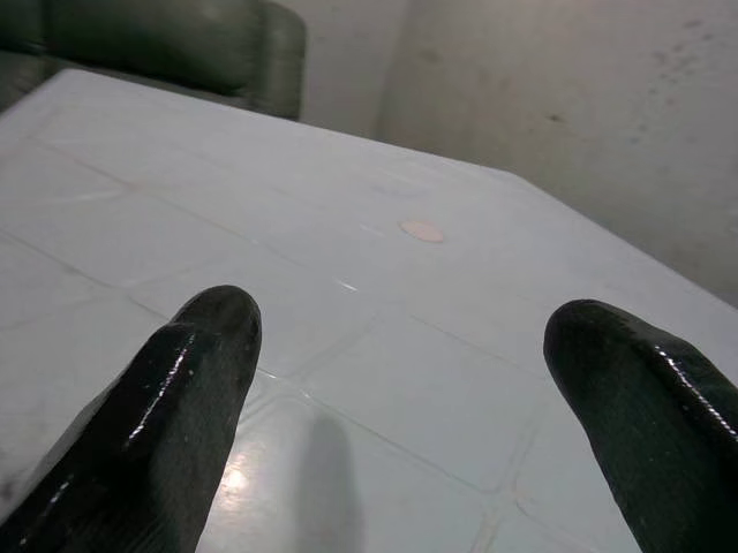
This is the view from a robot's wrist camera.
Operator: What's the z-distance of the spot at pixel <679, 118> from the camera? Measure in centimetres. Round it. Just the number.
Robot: 85
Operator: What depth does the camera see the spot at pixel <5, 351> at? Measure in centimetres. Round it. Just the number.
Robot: 21
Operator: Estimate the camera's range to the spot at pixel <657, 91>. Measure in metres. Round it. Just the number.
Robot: 0.86
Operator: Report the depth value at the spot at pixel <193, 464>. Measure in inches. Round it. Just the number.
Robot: 3
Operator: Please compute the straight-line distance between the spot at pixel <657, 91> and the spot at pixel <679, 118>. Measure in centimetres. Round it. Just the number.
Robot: 6
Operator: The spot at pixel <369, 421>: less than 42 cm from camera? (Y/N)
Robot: Y
